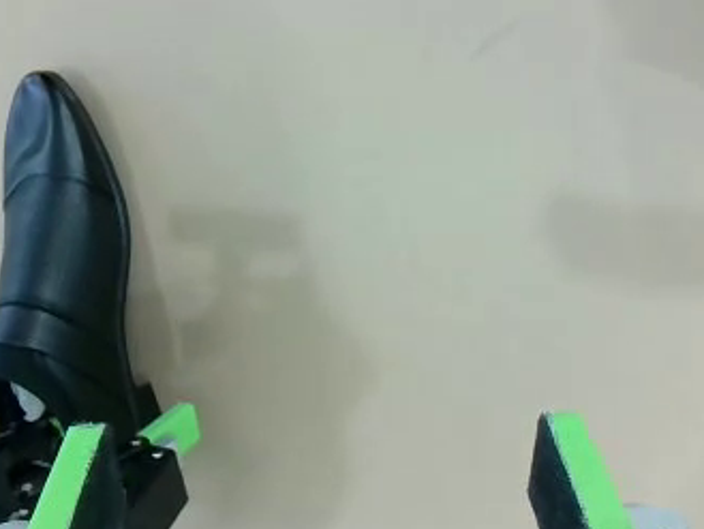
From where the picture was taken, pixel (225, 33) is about 40.0 cm away.
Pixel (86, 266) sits 41.1 cm from the camera.
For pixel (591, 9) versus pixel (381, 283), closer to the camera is pixel (591, 9).
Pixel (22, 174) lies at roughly 42.6 cm from the camera.
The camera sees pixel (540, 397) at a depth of 37.4 cm.
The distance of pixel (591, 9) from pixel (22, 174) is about 32.5 cm.
